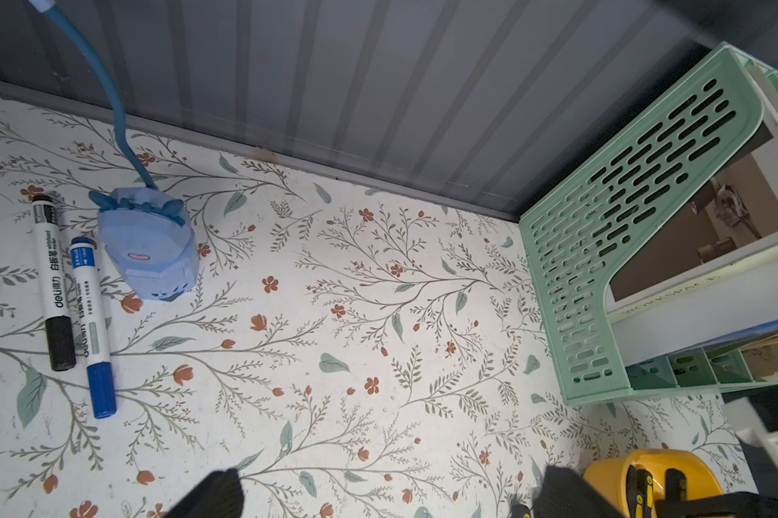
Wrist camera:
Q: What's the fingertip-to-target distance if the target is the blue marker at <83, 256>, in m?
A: roughly 0.323 m
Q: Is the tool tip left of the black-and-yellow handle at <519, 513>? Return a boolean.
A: true
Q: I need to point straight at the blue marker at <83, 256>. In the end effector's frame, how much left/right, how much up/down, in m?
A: In the gripper's own frame, pointing the fingers straight at the blue marker at <83, 256> calls for a shift of 0.248 m to the left and 0.023 m down.
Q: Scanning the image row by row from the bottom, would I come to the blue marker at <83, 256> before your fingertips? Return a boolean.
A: False.
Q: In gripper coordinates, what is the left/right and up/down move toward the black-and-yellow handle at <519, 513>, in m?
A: You'd move 0.134 m to the right and 0.265 m down.
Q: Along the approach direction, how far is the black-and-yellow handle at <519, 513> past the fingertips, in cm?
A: 15.9 cm in the pointing direction.
